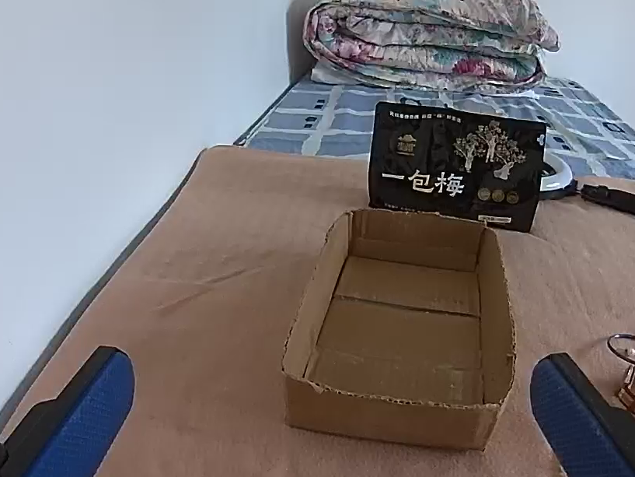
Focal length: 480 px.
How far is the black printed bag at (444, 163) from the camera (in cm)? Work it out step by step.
True size ≈ 23.8 cm
Endpoints: (370, 153), (542, 178)
Apparent size = √((542 − 370)² + (178 − 153)²) = 174 px
Distance from the camera = focal length × true size / apparent size = 480 × 23.8 / 174 = 65.7 cm
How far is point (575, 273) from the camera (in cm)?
54.2
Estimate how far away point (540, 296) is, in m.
0.506
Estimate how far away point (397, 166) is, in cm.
64.5
